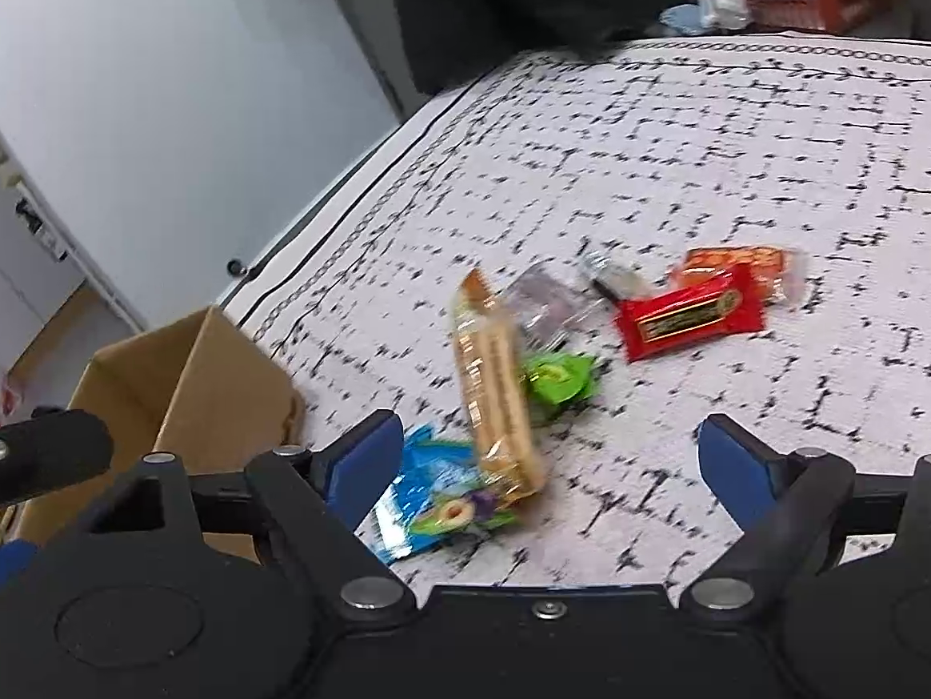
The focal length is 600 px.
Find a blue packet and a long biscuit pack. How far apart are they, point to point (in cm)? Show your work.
Blue packet: pixel (425, 503), depth ~ 25.3 cm
Long biscuit pack: pixel (497, 391), depth ~ 24.0 cm
Difference in the image plane ~ 6.6 cm
Depth difference = 25.3 - 24.0 = 1.3 cm
Straight-line distance = sqrt(difference in the image plane**2 + depth difference**2) = sqrt(6.6**2 + 1.3**2) = 6.7 cm
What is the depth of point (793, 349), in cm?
25.2
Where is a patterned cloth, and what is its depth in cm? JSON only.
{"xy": [893, 198], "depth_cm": 28.6}
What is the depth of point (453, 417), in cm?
30.7
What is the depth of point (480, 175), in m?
0.466
